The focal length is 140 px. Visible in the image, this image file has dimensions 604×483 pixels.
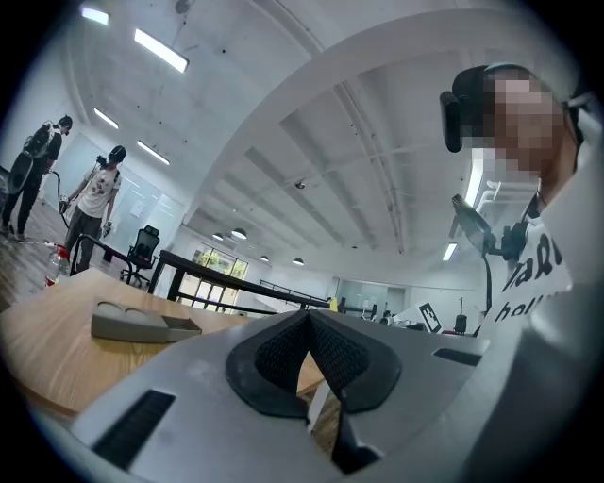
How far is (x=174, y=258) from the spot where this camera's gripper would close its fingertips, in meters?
1.085

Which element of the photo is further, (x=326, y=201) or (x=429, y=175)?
(x=326, y=201)

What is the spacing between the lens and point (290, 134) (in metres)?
2.240

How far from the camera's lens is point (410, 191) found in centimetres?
256.8

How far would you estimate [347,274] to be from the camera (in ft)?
20.034

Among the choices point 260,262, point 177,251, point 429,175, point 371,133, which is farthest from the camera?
point 260,262

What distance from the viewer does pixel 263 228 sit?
21.402ft

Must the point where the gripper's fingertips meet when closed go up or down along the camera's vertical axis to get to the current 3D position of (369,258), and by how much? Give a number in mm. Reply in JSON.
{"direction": "down", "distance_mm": 678}

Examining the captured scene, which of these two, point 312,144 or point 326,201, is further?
point 326,201

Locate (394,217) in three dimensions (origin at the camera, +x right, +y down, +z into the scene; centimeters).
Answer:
(231.9, -62.1, 330.6)

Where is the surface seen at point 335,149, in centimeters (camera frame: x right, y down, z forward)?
(61.5, -181.2, 248.6)

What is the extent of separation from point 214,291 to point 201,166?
20.370 feet

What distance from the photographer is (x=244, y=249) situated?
23.246 feet

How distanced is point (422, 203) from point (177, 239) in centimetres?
894.6

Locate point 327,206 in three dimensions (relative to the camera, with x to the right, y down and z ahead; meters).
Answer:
(0.757, -1.129, 4.434)

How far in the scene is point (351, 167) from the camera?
108.38 inches

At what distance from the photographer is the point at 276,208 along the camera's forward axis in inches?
208.08

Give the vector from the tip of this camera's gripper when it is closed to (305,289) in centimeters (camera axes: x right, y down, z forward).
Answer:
(4.3, 219.6, 638.5)

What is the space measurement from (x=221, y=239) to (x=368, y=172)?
6.429 metres

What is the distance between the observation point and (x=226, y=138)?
2.757 m

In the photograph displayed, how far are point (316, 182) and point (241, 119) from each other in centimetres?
230.4

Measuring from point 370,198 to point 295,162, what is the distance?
81.98 inches

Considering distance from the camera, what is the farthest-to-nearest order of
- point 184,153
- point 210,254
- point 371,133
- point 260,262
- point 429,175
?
point 260,262 > point 210,254 > point 184,153 > point 429,175 > point 371,133

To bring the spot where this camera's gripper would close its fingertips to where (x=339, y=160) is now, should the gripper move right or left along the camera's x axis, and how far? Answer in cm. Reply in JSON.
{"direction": "right", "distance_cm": 73.0}

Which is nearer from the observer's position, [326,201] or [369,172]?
[369,172]

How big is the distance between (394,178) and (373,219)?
196.7 cm

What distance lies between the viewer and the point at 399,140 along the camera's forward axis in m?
1.745
